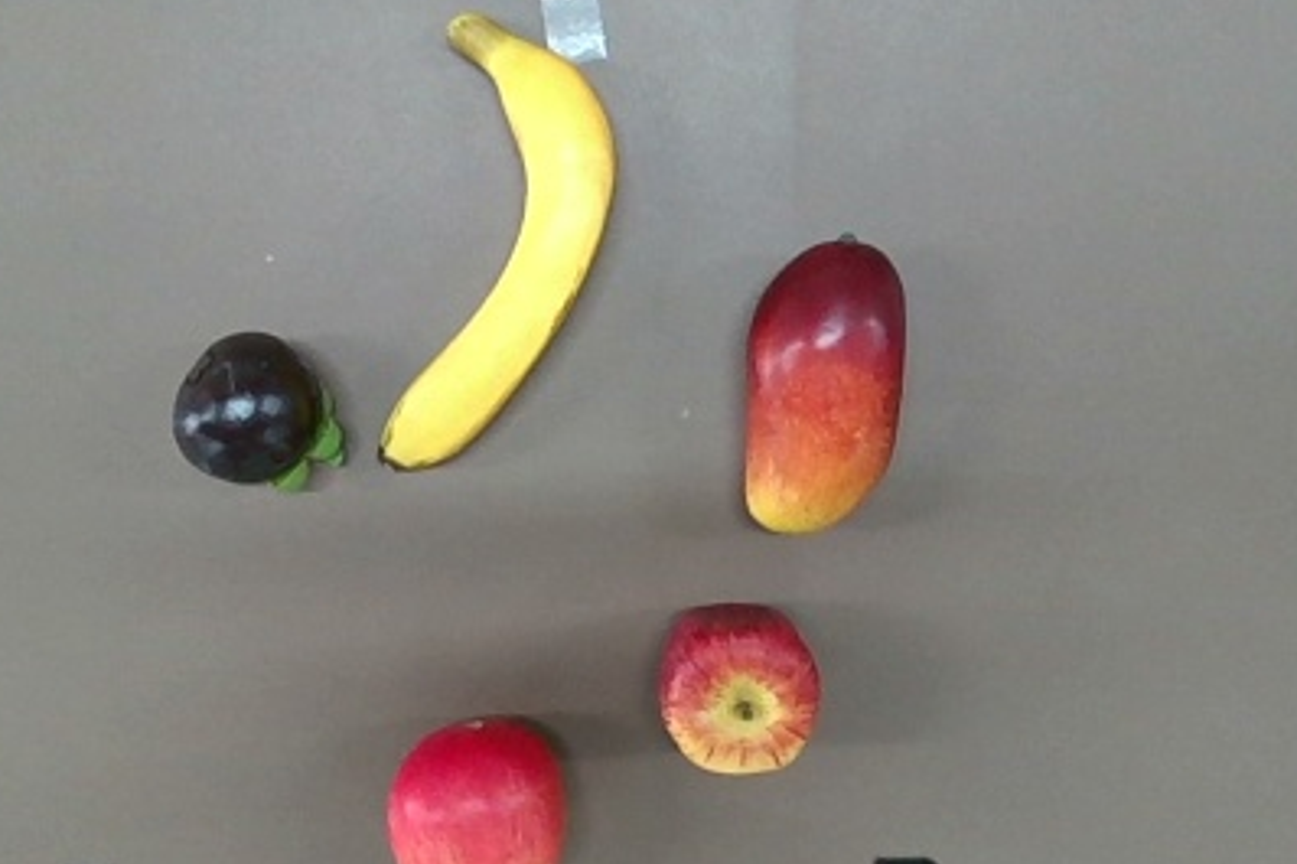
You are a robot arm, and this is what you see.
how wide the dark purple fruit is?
61 mm.
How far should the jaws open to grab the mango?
62 mm.
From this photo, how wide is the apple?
65 mm.
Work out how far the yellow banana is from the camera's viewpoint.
514 mm.
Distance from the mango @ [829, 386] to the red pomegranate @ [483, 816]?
223 mm.
